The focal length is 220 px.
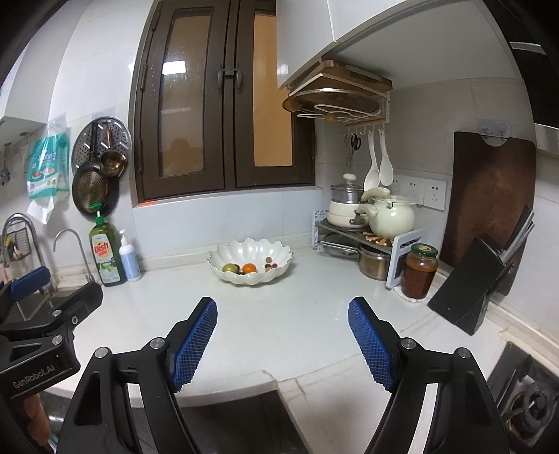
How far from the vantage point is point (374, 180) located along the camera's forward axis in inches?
26.84

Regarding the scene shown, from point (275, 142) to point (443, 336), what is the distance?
906 mm

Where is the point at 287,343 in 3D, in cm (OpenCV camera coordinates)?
(1.1, 21.8, 42.2)

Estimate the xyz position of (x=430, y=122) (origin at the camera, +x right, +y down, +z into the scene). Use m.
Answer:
(0.475, -0.380, 0.492)

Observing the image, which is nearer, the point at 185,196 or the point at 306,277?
the point at 306,277

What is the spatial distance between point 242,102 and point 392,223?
2.360 ft

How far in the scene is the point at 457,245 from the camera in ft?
1.543

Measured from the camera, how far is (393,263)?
1.789ft

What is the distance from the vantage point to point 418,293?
0.514 metres

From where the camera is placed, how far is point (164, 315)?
0.489m

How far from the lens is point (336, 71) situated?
427 mm

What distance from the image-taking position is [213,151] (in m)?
0.765

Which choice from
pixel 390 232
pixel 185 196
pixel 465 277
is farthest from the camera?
pixel 185 196

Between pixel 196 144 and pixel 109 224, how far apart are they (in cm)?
45.3

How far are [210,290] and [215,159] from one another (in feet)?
1.631

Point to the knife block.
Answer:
(470,283)

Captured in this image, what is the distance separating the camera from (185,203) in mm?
729

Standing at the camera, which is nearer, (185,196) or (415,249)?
(415,249)
